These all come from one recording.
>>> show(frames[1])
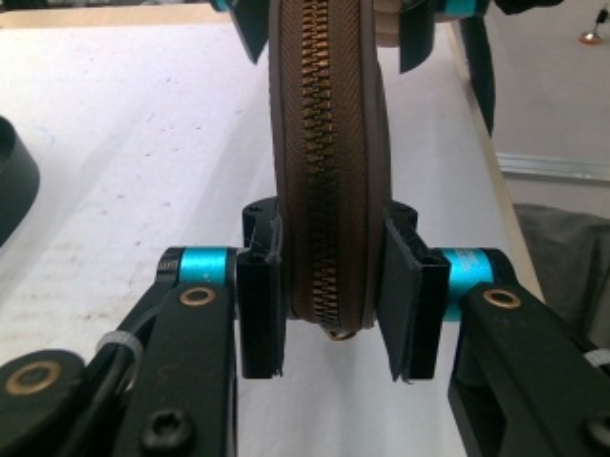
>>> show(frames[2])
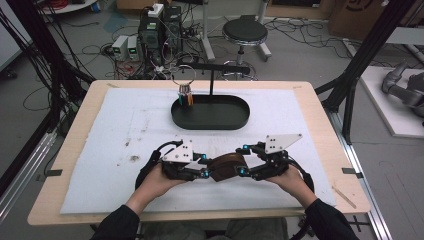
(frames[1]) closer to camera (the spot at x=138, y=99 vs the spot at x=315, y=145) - The spot at x=315, y=145
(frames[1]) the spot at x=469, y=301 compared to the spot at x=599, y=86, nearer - The spot at x=469, y=301
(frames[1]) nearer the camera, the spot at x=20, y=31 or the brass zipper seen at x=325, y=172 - The brass zipper seen at x=325, y=172
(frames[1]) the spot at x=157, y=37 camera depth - 417mm
